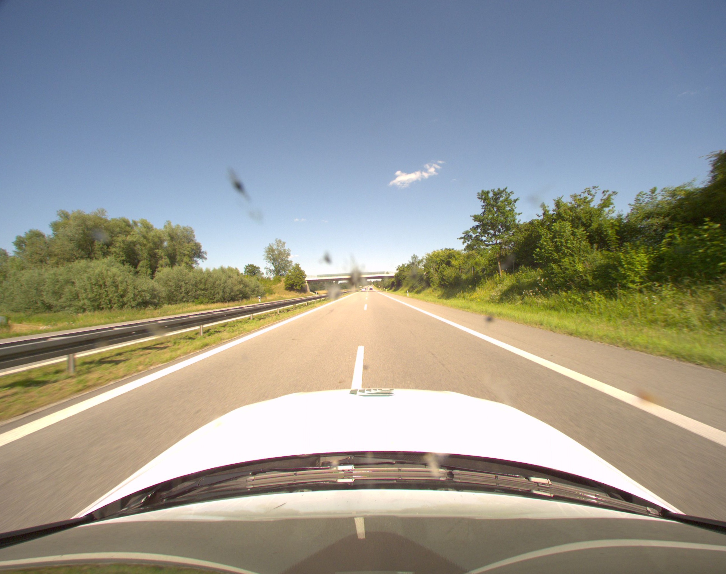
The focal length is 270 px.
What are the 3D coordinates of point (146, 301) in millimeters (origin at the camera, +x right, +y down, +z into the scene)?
(-34618, 2481, 42399)

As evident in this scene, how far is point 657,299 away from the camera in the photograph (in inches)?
391

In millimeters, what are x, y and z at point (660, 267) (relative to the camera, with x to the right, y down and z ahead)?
(11834, -698, 10988)

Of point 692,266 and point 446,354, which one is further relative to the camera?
point 692,266

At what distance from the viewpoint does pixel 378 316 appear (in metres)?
14.1

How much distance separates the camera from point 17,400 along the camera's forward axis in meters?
3.79

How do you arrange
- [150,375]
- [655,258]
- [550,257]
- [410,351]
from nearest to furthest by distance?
[150,375], [410,351], [655,258], [550,257]

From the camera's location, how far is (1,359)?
156 inches

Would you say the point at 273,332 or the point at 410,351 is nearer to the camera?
the point at 410,351

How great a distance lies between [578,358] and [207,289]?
5994cm

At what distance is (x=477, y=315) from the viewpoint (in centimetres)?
1398

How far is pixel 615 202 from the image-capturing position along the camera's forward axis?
17.5 metres

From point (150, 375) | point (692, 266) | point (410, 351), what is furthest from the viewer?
point (692, 266)

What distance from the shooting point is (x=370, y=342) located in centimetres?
748

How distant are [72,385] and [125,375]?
0.68 metres

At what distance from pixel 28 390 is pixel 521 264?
2919 centimetres

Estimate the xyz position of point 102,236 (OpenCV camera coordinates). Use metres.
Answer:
(-65.69, -12.05, 67.21)

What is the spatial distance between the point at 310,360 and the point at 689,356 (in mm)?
7606

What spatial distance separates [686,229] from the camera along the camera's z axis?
10104 millimetres

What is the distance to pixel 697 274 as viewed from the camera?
9829 mm

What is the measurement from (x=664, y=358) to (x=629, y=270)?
7.93m

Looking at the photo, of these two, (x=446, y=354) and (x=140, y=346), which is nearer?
(x=446, y=354)

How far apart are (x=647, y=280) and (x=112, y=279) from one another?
2220 inches
